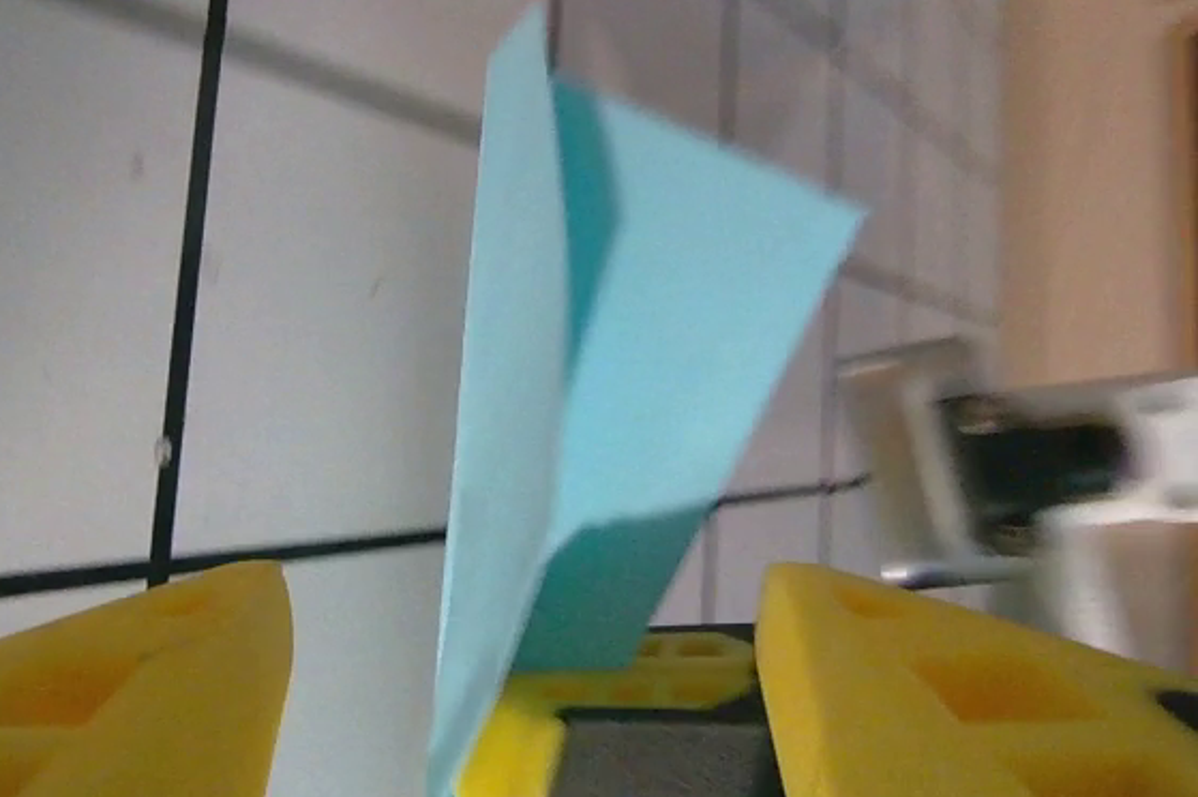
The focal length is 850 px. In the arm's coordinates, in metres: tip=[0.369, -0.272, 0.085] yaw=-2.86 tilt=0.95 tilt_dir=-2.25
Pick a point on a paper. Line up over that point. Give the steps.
Paper: pixel (652, 268)
Going straight down, the gripper lands at: (147, 488)
Gap right in the image ≈ 0.063 m
Gap up in the image ≈ 0.040 m
Image right, in the arm's axes = (cos(yaw), sin(yaw)) = (cos(-2.86), sin(-2.86)) = (-0.961, -0.278)
Image up, in the arm's axes = (-sin(yaw), cos(yaw)) = (0.278, -0.961)
Move = gap right × image right + gap up × image up = 0.063 × (-0.961, -0.278) + 0.040 × (0.278, -0.961) = (-0.049, -0.056) m
Goal = tip + move = (0.369, -0.272) + (-0.049, -0.056) = (0.320, -0.328) m
Length of the move = √((-0.049)² + (-0.056)²) = 0.074 m
Lined up before the move (within 0.02 m)? 0.074 ≥ 0.02, so no
